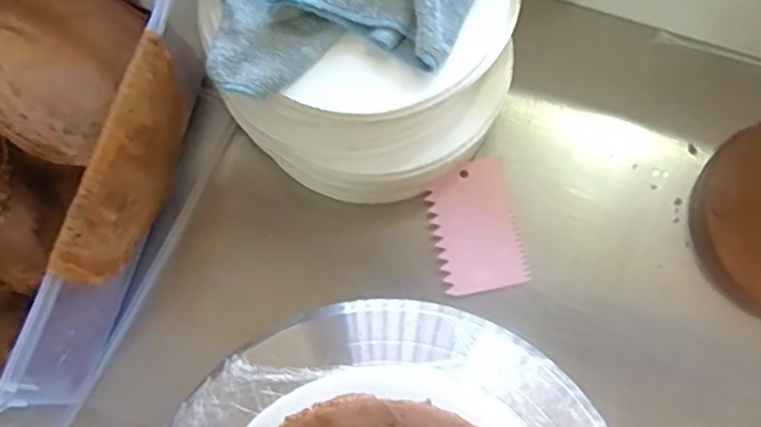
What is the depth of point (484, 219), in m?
0.57
